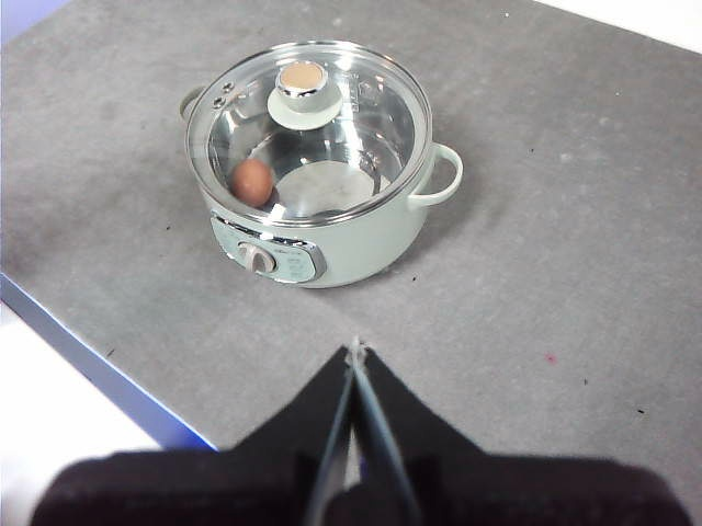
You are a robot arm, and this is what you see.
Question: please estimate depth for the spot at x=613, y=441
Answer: I'd estimate 45.0 cm.

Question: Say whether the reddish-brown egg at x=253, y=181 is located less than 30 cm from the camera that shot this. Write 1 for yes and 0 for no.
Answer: 0

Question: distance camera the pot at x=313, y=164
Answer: It's roughly 58.5 cm from the lens.

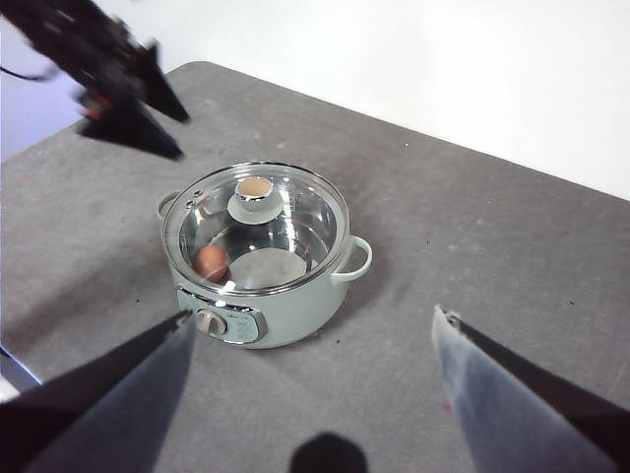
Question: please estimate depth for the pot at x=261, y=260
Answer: I'd estimate 65.2 cm.

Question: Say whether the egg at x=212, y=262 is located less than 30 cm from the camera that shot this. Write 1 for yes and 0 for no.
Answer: 0

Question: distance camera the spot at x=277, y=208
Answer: It's roughly 54.0 cm from the lens.

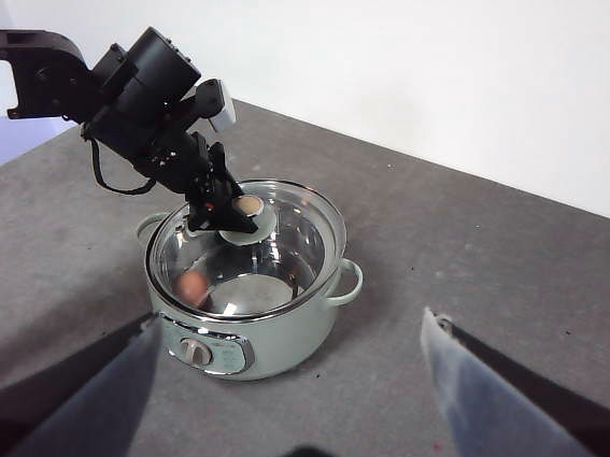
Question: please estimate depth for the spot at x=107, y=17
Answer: I'd estimate 119.5 cm.

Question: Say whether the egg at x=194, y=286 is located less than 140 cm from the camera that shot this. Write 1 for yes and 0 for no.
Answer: 1

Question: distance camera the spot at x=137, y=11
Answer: It's roughly 113.0 cm from the lens.

